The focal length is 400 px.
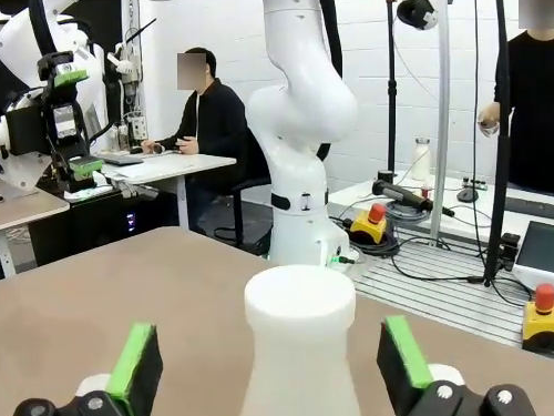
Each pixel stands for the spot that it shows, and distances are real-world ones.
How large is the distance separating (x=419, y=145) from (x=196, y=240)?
41.45 inches

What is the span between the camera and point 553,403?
27.3cm

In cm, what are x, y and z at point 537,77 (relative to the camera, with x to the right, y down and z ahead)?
(100.1, -50.5, 125.5)

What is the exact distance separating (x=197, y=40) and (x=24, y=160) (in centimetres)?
364.9

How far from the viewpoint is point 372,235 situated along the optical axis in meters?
0.961

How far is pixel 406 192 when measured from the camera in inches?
43.11

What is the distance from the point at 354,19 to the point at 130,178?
197.0 cm

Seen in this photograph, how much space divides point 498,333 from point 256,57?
3.127 m

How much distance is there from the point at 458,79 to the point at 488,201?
1.434 metres

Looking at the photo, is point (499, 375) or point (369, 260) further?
point (369, 260)

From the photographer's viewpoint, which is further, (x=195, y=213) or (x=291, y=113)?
(x=195, y=213)

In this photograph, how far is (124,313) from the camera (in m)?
0.471

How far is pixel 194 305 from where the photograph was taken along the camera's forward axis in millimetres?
491

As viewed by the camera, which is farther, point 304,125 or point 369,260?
point 369,260

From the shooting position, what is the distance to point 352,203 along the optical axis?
118.9 cm

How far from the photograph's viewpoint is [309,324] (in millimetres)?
163

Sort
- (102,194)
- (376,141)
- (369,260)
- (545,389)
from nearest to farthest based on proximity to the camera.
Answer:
(545,389), (369,260), (102,194), (376,141)

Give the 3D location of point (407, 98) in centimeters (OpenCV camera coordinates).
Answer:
(88.6, -74.8, 256.9)

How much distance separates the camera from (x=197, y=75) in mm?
2309

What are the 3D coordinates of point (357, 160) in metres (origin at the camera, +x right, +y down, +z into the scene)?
(0.601, -0.357, 2.953)

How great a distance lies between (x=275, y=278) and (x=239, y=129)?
2.203 meters

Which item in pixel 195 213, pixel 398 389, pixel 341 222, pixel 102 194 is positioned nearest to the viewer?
pixel 398 389

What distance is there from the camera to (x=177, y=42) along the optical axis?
12.632 ft
